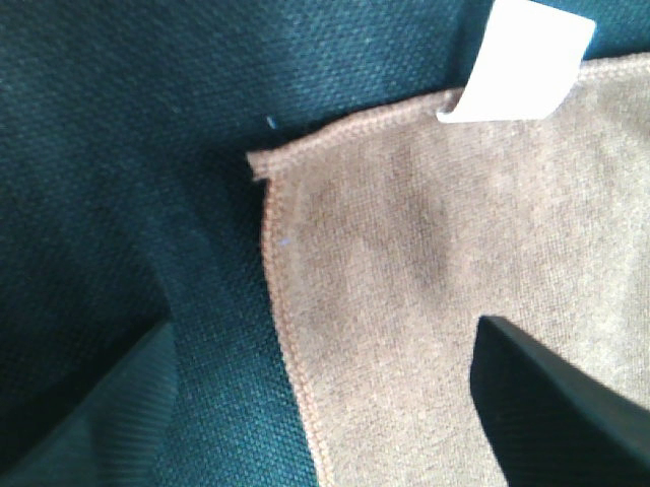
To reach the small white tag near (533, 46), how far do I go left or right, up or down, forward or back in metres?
Right by 0.052 m, up by 0.069 m, forward by 0.028 m.

